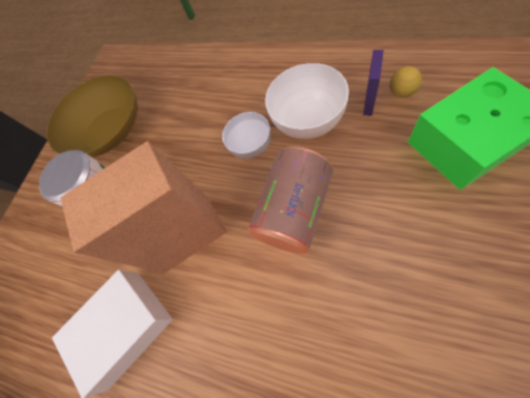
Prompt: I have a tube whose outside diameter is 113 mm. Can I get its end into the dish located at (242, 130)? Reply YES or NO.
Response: NO

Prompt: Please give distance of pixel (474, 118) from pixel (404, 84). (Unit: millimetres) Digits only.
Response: 101

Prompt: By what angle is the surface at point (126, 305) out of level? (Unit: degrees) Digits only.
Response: 0

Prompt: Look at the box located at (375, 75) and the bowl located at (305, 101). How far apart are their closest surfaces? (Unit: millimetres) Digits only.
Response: 23

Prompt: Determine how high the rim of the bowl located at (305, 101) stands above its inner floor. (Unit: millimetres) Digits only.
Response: 48

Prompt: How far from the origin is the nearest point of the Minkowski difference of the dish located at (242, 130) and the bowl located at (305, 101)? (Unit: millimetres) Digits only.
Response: 12

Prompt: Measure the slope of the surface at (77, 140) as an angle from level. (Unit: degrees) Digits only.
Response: 35

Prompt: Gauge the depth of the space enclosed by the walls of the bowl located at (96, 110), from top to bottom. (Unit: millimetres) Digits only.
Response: 42

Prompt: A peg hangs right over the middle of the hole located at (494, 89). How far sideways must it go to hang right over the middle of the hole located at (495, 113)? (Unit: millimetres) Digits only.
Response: 32

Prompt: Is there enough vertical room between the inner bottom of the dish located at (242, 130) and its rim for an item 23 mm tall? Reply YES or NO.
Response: NO

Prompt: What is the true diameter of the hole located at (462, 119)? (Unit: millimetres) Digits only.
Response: 14

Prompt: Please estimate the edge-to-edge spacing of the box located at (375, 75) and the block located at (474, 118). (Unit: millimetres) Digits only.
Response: 62

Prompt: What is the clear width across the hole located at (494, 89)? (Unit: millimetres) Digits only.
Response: 23

